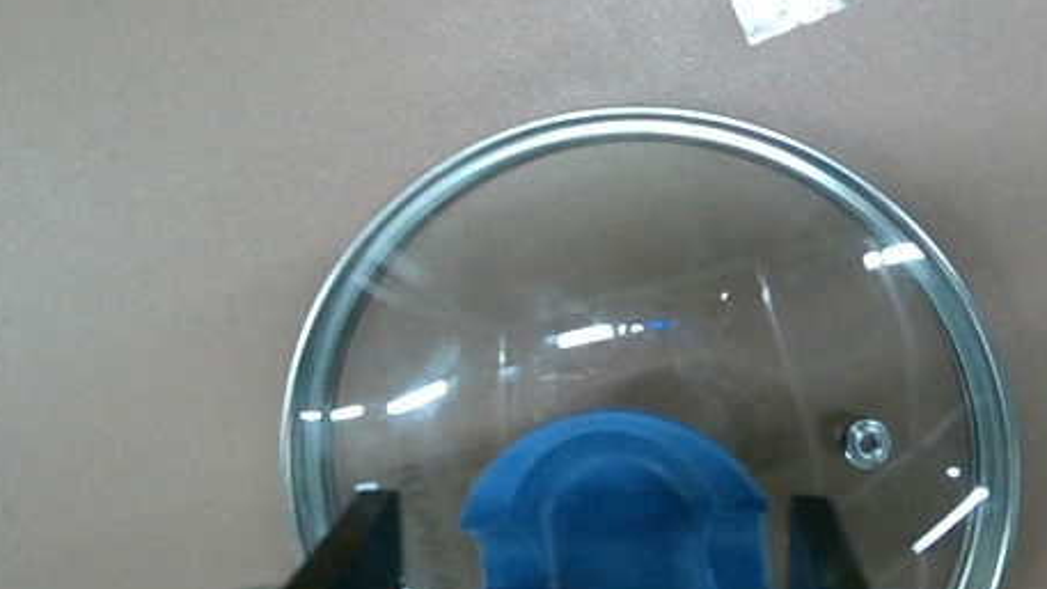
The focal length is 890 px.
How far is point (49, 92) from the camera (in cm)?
21.8
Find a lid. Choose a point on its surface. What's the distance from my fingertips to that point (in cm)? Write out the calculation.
Where the fingertips would meet: at (595, 529), depth ≈ 16.4 cm
Lid: at (681, 264), depth ≈ 21.0 cm
Ahead = object depth - fingertip depth = 21.0 - 16.4 = 4.6 cm
Right of the fingertips ≈ 1.8 cm
Down from the fingertips ≈ -4.5 cm
Distance = √(ahead² + right² + down²) = √(4.6² + 1.8² + (-4.5)²) = 6.7 cm
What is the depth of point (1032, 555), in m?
0.210
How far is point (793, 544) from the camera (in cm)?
14.5
